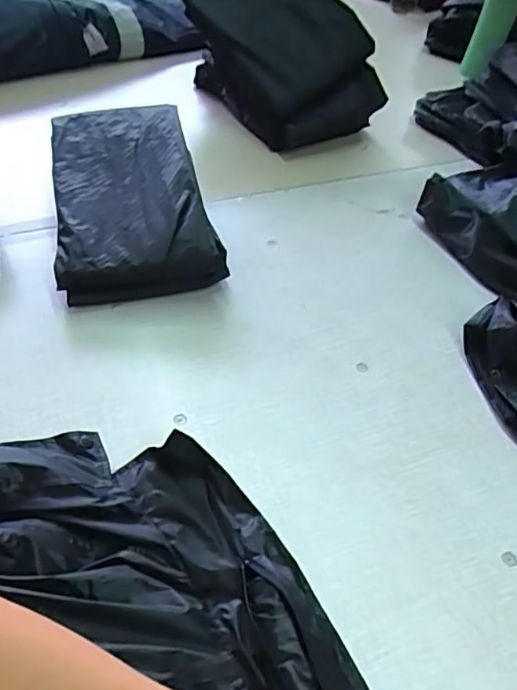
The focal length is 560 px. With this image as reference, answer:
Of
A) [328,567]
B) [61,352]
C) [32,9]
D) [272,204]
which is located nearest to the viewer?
[328,567]

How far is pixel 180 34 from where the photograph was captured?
1.15m

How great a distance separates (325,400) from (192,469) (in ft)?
0.58

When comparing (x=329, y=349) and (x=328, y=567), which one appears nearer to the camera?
(x=328, y=567)

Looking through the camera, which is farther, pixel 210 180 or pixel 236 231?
pixel 210 180

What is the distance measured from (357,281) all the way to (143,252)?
28.8 cm

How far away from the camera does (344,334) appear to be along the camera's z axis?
68.2 cm

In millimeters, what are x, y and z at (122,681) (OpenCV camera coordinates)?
(-69, 170, 272)

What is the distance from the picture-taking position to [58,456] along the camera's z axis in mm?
507

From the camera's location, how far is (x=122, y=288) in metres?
0.66

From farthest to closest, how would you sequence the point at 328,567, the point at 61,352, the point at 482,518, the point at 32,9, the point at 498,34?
1. the point at 498,34
2. the point at 32,9
3. the point at 61,352
4. the point at 482,518
5. the point at 328,567

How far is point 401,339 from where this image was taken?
2.254 ft

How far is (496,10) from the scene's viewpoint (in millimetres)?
1215

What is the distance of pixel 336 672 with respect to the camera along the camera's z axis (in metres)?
0.40

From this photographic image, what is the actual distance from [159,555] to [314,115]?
75.3 centimetres

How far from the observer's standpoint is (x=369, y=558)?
1.600 feet

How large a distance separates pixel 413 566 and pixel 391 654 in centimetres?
7.9

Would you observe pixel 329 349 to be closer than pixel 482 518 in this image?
No

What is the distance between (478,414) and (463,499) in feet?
0.38

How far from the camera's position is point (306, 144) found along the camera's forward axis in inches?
38.99

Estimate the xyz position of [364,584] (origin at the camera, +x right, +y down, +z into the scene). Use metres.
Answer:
(0.090, 0.205, 0.472)

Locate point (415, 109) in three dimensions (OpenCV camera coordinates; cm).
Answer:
(29.1, -43.7, 109.0)

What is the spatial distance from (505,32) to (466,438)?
101.9 cm
